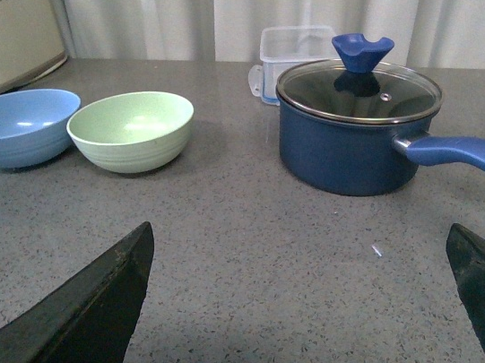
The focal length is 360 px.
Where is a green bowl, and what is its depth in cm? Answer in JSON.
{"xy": [133, 132], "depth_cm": 45.1}
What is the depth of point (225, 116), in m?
0.522
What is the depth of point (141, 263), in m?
0.090
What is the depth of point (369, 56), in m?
0.337
